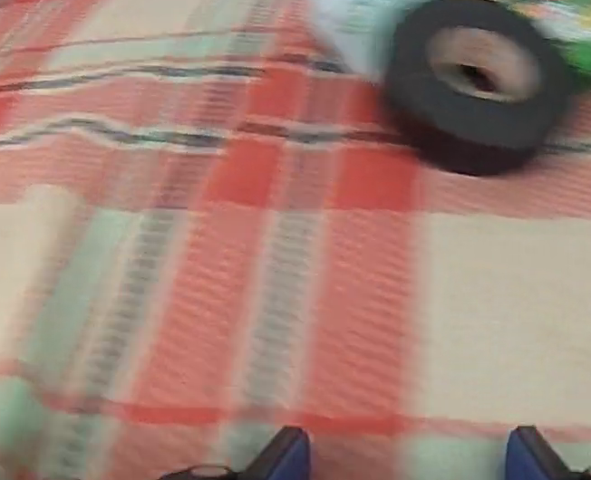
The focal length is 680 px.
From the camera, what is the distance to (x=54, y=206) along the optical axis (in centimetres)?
24.1

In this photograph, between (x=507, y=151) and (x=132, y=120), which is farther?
(x=132, y=120)

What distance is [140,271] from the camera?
0.21 m

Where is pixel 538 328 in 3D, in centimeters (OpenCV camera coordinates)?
(6.7, 2.4, 17.7)

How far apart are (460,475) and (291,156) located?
5.30 inches

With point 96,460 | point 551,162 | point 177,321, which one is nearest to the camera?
point 96,460

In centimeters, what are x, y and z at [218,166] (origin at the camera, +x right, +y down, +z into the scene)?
(-2.8, -2.7, 24.6)

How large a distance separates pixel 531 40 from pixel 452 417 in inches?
6.06

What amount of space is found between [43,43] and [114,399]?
247 millimetres

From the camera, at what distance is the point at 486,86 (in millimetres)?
233

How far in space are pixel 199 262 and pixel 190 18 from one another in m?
0.18

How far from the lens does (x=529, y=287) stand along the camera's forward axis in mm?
188

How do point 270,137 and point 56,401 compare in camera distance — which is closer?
point 56,401

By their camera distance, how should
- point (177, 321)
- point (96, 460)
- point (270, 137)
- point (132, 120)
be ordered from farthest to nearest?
1. point (132, 120)
2. point (270, 137)
3. point (177, 321)
4. point (96, 460)

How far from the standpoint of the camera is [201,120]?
269 millimetres

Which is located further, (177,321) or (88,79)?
(88,79)

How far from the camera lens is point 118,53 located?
32.4 cm

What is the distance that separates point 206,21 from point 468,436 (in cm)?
26.0

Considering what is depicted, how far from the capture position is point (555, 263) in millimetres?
193

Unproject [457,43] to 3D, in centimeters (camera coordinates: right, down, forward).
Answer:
(5.7, -7.3, 23.6)

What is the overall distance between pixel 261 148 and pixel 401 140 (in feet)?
0.17

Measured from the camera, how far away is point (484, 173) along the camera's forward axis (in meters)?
0.22

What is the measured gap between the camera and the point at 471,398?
0.16 metres
